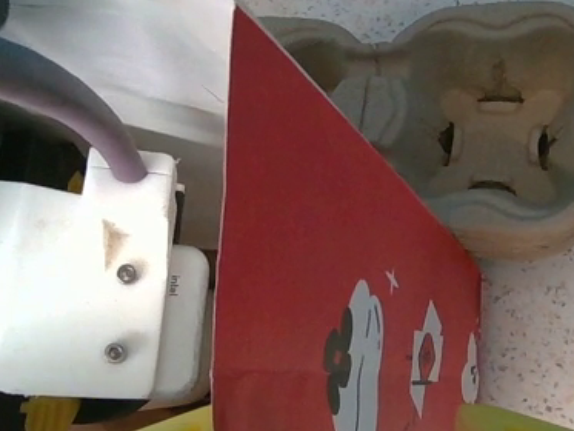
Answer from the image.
Which one is deeper in the image, the surface at (362,314) or the pulp carrier at (508,128)?
A: the pulp carrier at (508,128)
B: the surface at (362,314)
=> A
Which one is deeper in the image, the surface at (450,73) or the surface at (260,313)?
A: the surface at (450,73)
B: the surface at (260,313)
=> A
Which one is deeper in the image, the surface at (202,370) or the surface at (422,22)?
A: the surface at (422,22)
B: the surface at (202,370)
=> A
Which one is deeper in the image, the surface at (231,234) or the surface at (317,63)?
A: the surface at (231,234)
B: the surface at (317,63)
=> B
